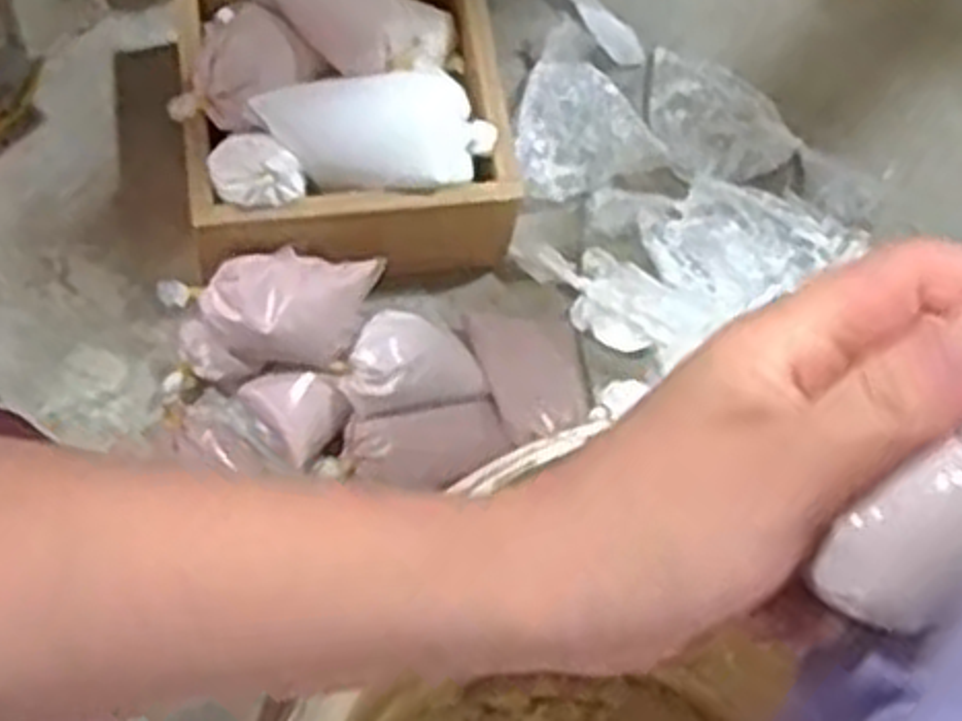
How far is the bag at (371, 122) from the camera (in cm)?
75.2
